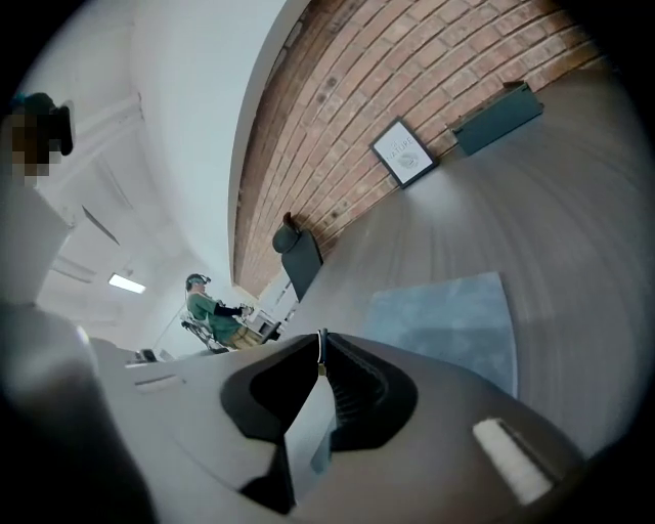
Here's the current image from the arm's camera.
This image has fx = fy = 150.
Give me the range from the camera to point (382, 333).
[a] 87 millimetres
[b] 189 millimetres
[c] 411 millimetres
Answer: b
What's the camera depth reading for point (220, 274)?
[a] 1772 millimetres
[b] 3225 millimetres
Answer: b
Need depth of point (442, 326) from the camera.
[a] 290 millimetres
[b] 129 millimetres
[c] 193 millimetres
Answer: b
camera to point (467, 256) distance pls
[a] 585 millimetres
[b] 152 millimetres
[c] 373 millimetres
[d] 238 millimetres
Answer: b
